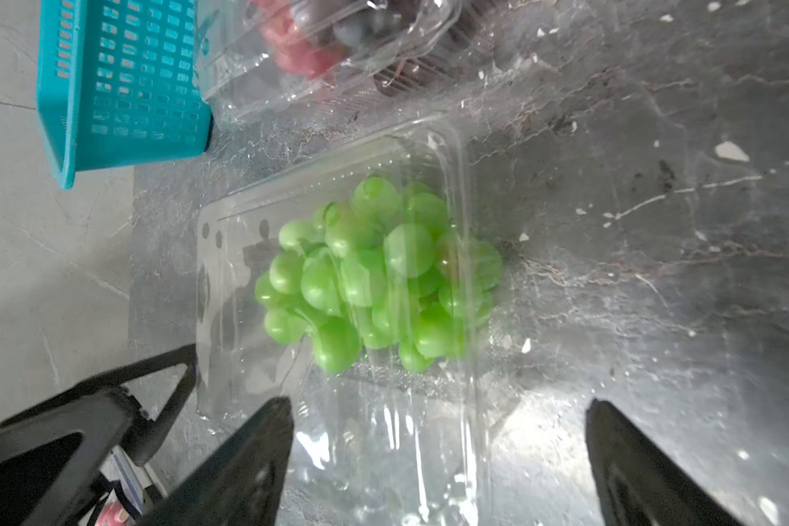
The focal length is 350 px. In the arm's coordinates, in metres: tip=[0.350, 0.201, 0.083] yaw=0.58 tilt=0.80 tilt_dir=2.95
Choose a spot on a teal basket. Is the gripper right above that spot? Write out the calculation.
Teal basket: pixel (122, 110)
Where the gripper would land: (544, 350)
Gap right in the picture ≈ -0.325 m
Gap up in the picture ≈ 0.140 m
Picture right, in the arm's axes = (cos(yaw), sin(yaw)) = (cos(0.58), sin(0.58)) = (0.836, 0.548)
Picture up, in the arm's axes = (-sin(yaw), cos(yaw)) = (-0.548, 0.836)
Move = gap right · picture right + gap up · picture up = -0.325 · (0.836, 0.548) + 0.140 · (-0.548, 0.836) = (-0.348, -0.061) m
Goal = tip + move = (0.350, 0.201) + (-0.348, -0.061) = (0.002, 0.140) m
Distance to move = √((-0.348)² + (-0.061)²) = 0.353 m
Lined up (within 0.02 m)? 0.353 ≥ 0.02, so no
